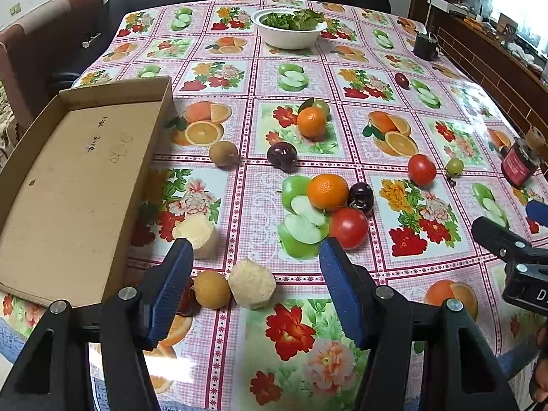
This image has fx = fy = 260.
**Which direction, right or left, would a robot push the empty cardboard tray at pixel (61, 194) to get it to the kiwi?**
right

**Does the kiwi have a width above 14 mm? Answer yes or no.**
yes

